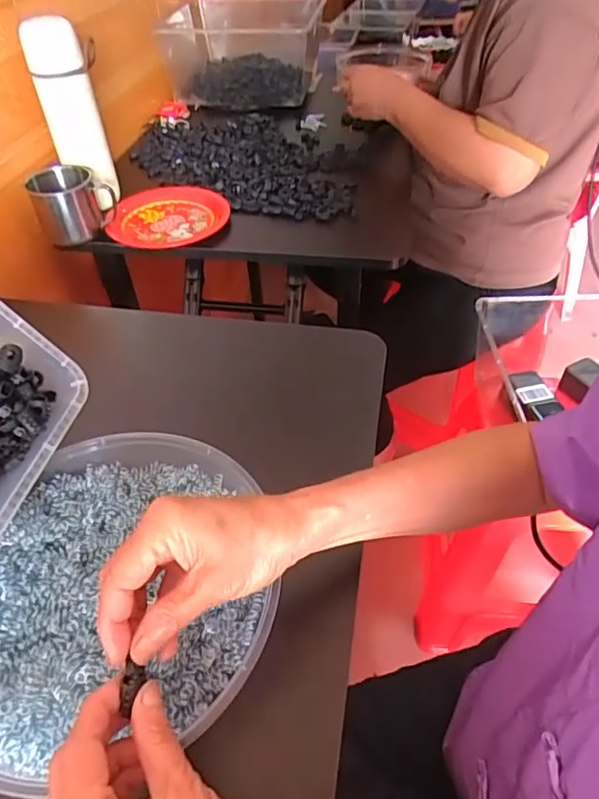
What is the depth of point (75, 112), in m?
0.67
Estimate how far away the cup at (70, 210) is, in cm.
73.0
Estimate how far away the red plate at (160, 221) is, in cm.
76.1
